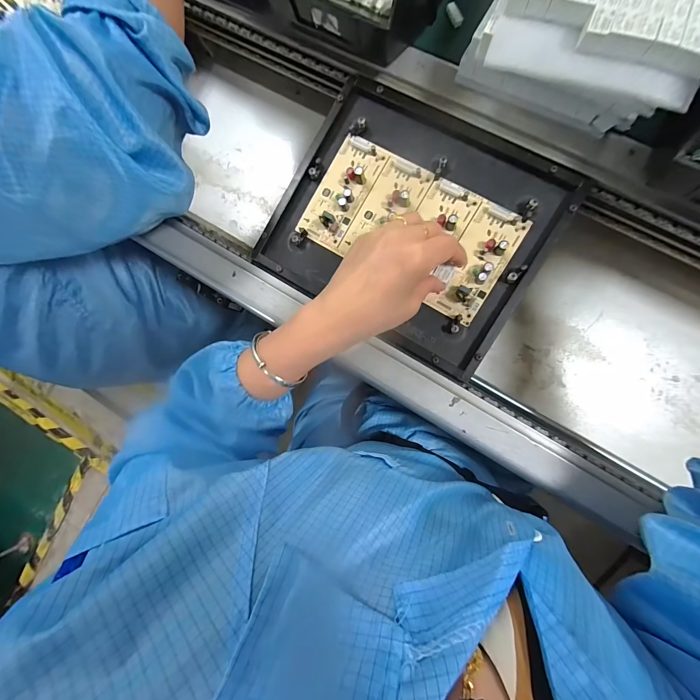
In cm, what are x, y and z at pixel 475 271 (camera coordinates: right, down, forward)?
(13.1, -8.2, 32.3)

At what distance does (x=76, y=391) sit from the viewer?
118.5 centimetres

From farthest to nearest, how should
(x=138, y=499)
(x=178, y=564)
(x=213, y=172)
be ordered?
1. (x=213, y=172)
2. (x=138, y=499)
3. (x=178, y=564)

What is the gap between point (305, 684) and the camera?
0.415 ft

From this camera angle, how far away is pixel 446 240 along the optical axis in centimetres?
25.2

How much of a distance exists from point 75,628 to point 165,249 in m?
0.356

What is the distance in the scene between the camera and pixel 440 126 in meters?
0.334

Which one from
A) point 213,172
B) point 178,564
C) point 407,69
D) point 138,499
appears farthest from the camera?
point 213,172

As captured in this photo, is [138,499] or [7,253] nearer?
[138,499]

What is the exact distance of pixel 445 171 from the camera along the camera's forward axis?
1.089ft

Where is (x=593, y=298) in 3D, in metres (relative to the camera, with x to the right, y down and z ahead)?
(0.317, -0.067, 0.401)

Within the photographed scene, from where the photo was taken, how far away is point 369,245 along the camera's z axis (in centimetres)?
24.6

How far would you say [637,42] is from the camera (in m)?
0.224

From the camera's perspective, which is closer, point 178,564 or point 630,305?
point 178,564

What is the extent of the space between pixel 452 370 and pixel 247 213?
391mm

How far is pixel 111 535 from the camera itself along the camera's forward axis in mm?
195

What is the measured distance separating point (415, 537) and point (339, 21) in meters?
0.458

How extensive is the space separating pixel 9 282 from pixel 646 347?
814 millimetres

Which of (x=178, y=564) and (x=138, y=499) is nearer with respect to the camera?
(x=178, y=564)

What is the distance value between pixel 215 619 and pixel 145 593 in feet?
0.122

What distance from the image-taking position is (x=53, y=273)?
41.8 centimetres

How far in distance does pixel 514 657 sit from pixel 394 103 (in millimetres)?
465

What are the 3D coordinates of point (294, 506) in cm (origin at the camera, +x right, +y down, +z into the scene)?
(-3.7, 10.5, 20.7)
